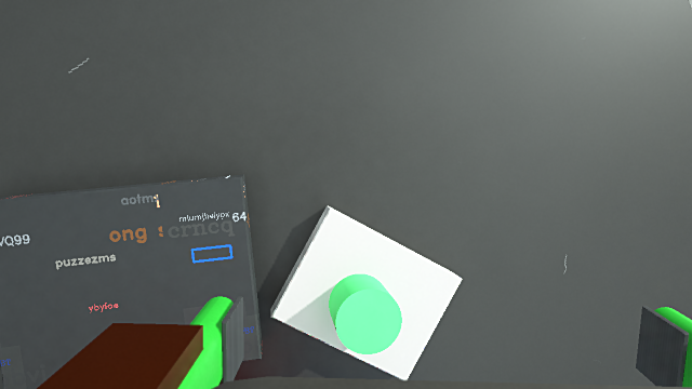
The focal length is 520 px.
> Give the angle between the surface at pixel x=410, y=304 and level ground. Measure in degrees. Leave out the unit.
0
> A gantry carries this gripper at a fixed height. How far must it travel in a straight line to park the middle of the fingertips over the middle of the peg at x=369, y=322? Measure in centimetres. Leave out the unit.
2
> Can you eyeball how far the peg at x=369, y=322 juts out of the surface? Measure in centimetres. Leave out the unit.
2
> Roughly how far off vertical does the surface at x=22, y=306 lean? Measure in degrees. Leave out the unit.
90
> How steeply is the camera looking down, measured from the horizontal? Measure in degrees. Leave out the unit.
80
